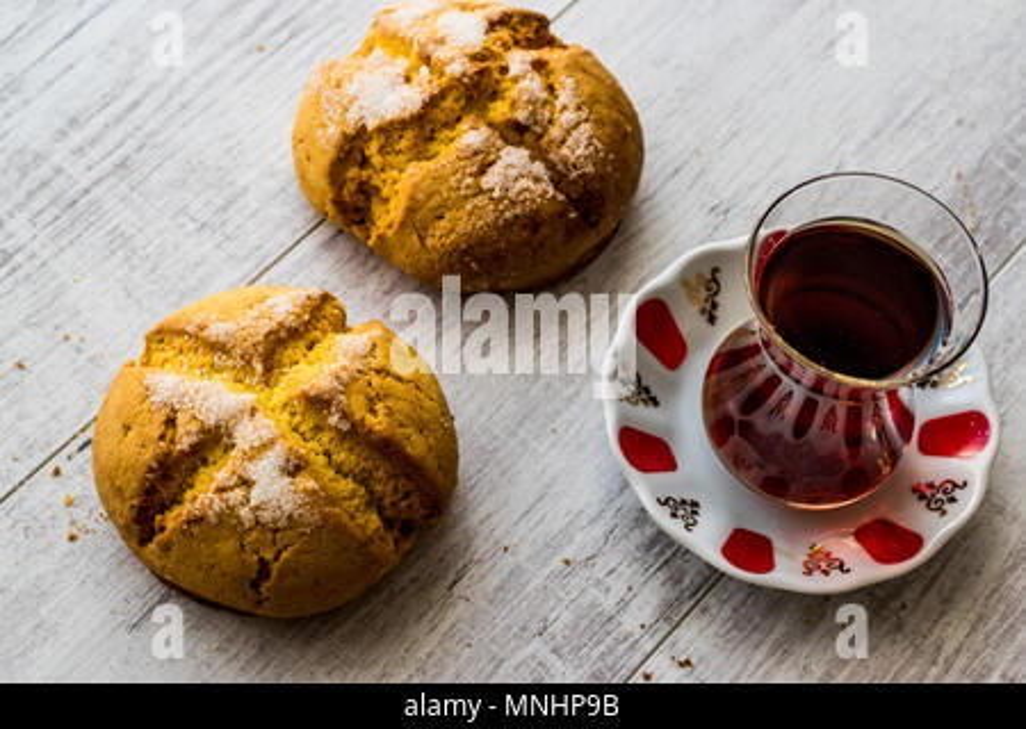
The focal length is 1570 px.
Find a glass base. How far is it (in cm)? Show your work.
Location: (799, 427)
Edge pixels: (705, 383), (894, 468)
Apparent span = sqrt((894 - 705)^2 + (468 - 383)^2) = 207 px
Physical span ≈ 5.6 cm
Depth = focal length * physical span / apparent span = 1570 * 5.6 / 207 = 42.5 cm
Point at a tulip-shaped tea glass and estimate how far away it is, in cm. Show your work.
Location: (840, 336)
Edge pixels: (767, 495), (910, 185)
Apparent span = sqrt((910 - 767)^2 + (495 - 185)^2) = 341 px
Physical span ≈ 8.9 cm
Depth = focal length * physical span / apparent span = 1570 * 8.9 / 341 = 41.0 cm
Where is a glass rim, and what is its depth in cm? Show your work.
Location: (840, 374)
Edge pixels: (748, 244), (976, 336)
Apparent span = sqrt((976 - 748)^2 + (336 - 244)^2) = 246 px
Physical span ≈ 6.0 cm
Depth = focal length * physical span / apparent span = 1570 * 6.0 / 246 = 38.3 cm
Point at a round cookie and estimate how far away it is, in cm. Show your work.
Location: (272, 452)
Edge pixels: (94, 447), (454, 456)
Apparent span = sqrt((454 - 94)^2 + (456 - 447)^2) = 360 px
Physical span ≈ 9.7 cm
Depth = focal length * physical span / apparent span = 1570 * 9.7 / 360 = 42.3 cm
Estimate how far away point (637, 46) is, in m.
0.498
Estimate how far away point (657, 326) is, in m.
0.446
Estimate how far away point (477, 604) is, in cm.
44.9
